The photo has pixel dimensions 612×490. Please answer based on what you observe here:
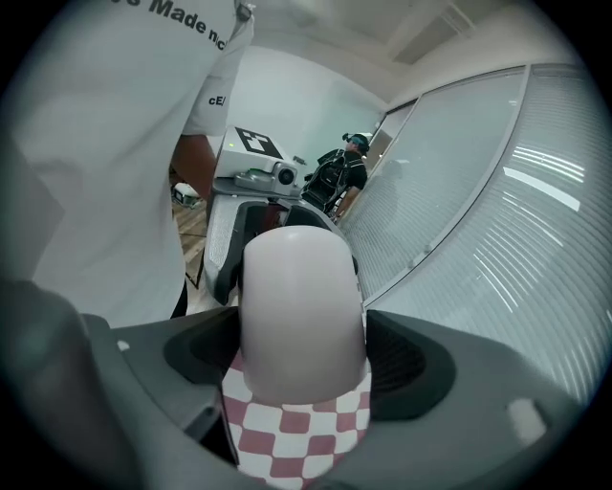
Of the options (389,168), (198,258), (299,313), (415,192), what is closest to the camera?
(299,313)

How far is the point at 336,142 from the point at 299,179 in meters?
0.827

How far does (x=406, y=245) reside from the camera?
2.095 ft

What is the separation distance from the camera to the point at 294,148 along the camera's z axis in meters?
2.030

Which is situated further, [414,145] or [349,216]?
[349,216]

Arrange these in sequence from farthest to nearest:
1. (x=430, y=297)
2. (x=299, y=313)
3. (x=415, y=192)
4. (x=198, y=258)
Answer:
1. (x=198, y=258)
2. (x=415, y=192)
3. (x=430, y=297)
4. (x=299, y=313)

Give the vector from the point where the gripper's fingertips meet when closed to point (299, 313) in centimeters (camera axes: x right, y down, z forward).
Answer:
(0.5, -1.6, -3.6)

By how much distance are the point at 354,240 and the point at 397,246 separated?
0.473 meters

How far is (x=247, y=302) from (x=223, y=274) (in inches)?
0.85

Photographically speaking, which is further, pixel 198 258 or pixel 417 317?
pixel 198 258

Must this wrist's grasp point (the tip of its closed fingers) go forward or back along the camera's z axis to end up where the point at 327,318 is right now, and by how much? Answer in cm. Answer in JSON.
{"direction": "back", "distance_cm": 3.5}

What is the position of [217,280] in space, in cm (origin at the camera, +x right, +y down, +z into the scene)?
(-4.8, 2.2, 7.3)

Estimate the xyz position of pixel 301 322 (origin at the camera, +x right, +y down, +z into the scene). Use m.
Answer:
(-0.001, 0.042, 0.069)

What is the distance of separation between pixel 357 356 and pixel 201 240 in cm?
178.7

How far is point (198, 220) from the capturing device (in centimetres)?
158.5

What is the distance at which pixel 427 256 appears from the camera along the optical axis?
1.657ft

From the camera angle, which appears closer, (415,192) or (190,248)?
(415,192)

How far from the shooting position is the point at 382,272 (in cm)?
72.9

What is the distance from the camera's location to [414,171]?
29.72 inches

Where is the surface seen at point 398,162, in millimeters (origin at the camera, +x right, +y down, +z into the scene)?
(768, -648, 963)

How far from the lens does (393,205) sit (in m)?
0.863

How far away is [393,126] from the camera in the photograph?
160.7cm

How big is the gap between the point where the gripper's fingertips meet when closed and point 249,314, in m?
0.041

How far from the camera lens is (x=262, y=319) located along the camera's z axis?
0.237ft

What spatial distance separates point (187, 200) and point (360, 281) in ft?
7.177

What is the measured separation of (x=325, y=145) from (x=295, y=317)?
247.9 cm

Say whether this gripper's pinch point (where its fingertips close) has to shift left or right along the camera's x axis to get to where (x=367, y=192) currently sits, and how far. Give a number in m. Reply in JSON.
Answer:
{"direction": "right", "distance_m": 0.623}
